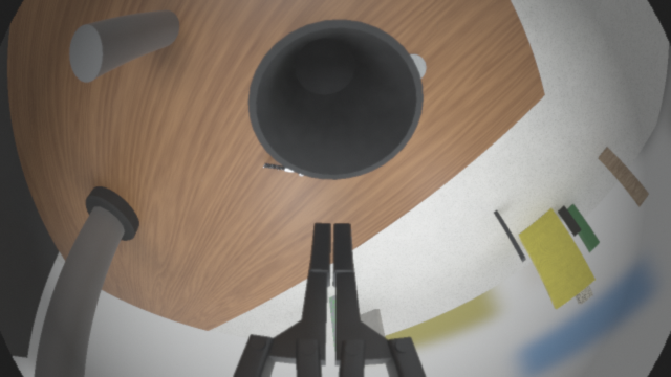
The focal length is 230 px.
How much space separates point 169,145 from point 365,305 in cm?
265.4

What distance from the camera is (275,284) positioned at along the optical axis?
1.174 feet

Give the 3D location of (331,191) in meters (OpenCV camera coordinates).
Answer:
(-0.004, 0.003, 0.222)

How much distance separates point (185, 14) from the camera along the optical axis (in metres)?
0.096

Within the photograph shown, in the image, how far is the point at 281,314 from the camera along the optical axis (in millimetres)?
2374

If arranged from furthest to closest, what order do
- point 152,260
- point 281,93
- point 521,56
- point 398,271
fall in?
point 398,271, point 152,260, point 521,56, point 281,93

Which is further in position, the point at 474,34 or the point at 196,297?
the point at 196,297

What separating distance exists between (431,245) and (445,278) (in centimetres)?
92.6

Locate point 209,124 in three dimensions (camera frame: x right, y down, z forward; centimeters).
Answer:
(-10.1, -5.2, 15.7)

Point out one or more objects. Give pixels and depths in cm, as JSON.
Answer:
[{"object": "cylinder", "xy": [133, 46], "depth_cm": 6.6}, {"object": "cup", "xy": [336, 100], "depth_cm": 14.4}]

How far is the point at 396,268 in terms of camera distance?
1.760m

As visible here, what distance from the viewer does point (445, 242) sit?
62.05 inches

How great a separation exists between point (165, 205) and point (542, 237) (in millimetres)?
2657

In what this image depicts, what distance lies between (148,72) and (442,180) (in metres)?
0.296

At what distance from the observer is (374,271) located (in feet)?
5.716

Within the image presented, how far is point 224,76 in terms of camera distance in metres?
0.135

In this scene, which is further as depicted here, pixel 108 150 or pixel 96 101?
pixel 108 150

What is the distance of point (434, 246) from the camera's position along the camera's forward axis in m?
1.593
